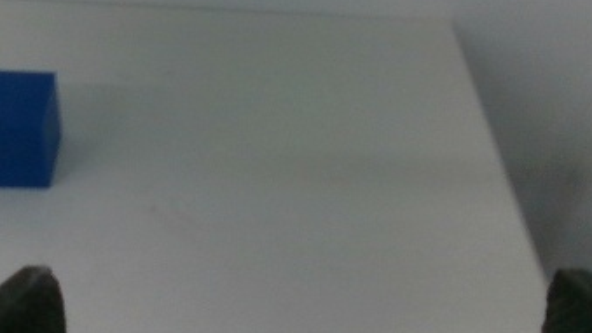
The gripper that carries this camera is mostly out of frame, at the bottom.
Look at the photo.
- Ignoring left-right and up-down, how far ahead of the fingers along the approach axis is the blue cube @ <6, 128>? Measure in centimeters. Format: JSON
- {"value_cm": 31.8}
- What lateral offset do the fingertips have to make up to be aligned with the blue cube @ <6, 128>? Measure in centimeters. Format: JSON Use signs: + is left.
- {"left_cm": 15.6}
